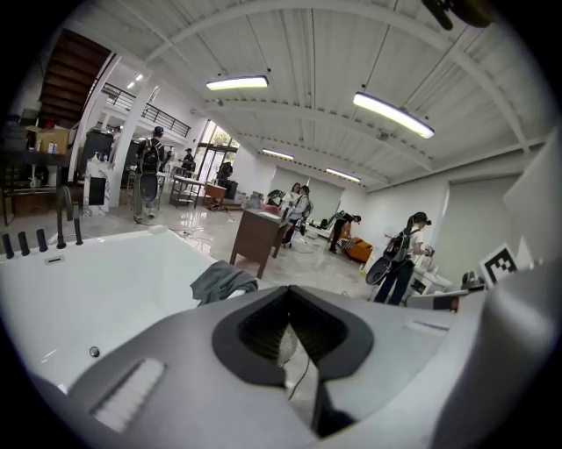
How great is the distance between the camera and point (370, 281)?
162.3 centimetres

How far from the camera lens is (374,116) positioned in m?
1.549

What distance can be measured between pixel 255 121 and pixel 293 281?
3.913 meters

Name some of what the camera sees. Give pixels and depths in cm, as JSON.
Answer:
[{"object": "cloth", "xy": [223, 283], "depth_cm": 52.7}]

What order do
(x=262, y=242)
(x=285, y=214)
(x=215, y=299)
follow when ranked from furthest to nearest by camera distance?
(x=285, y=214), (x=262, y=242), (x=215, y=299)

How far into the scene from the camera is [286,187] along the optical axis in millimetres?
4752

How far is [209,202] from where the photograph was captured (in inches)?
156.99

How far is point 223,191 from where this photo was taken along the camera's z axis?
4060mm

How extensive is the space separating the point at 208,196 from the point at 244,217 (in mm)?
3312

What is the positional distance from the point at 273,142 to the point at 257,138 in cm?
58.2

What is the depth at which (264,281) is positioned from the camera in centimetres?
151.9

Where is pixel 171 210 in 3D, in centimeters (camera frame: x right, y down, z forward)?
(-251.0, -27.1, 243.9)

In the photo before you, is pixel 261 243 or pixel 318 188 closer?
pixel 261 243

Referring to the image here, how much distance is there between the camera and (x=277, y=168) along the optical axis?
4.722m

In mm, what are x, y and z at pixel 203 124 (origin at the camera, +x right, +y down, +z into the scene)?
(-3522, -4341, 4455)

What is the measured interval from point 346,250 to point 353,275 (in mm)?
1413

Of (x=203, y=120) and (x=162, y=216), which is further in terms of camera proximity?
(x=203, y=120)

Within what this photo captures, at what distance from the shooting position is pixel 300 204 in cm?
290.5
